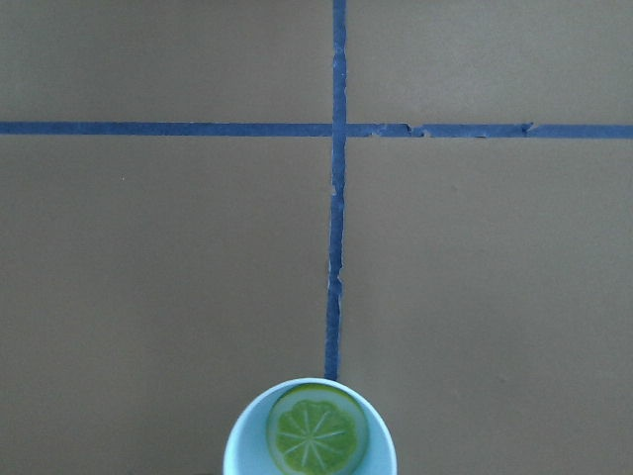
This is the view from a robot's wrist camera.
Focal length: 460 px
Operator: Are the camera and pixel 242,294 separated by more than 50 cm?
Robot: No
Operator: How far is pixel 465,250 to pixel 10,354? Measure in centimetres. Just the number.
Robot: 31.1
Operator: Along the viewing direction, how far away is pixel 10,354? Measure in centimetres. Just the number.
Robot: 30.5
Operator: Please report the distance between the lens and pixel 553,133. Measure in centimetres. Just the number.
Robot: 31.4
Operator: Could you estimate how far pixel 121,282 is from the camera? Measure in centimetres. Just the number.
Robot: 31.0
Operator: Please compute the straight-line distance between pixel 242,294 and pixel 121,282. Measure in centimetres. Just the number.
Robot: 8.4
